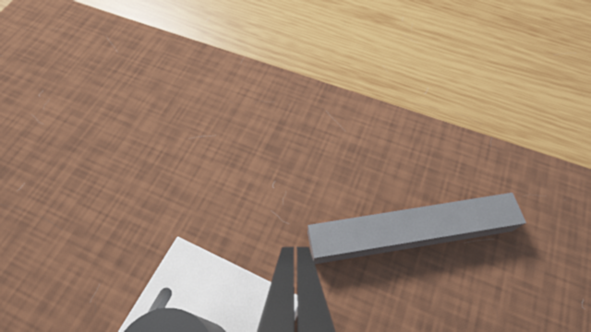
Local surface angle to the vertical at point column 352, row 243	90°
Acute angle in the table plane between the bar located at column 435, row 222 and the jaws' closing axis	9°
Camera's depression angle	63°
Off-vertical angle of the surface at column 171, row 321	90°
